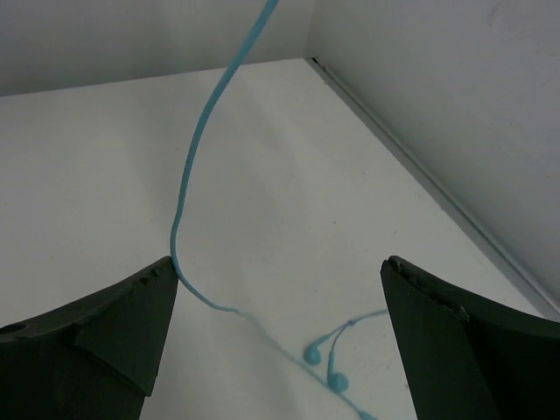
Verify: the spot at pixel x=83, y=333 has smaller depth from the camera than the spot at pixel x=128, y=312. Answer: yes
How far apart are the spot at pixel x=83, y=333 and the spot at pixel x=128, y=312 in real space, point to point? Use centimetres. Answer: 2 centimetres
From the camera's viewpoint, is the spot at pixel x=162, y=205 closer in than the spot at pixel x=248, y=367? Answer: no
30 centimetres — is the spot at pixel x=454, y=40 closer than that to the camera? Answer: no
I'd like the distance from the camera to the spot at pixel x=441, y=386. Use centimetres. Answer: 10 centimetres
